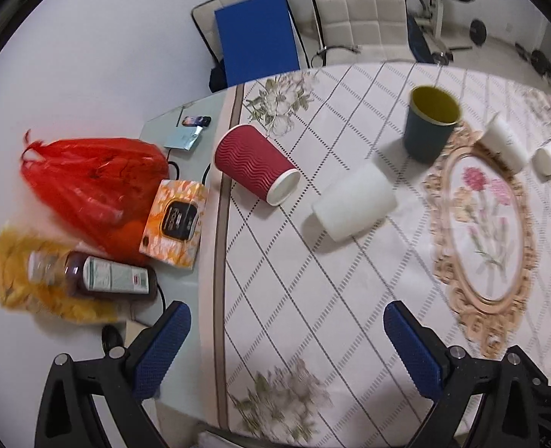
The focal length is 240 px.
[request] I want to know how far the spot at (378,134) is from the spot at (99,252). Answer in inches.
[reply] 20.3 inches
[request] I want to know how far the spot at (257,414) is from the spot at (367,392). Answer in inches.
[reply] 6.6 inches
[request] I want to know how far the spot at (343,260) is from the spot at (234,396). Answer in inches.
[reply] 10.5 inches
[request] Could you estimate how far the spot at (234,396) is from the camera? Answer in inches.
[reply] 11.2 inches
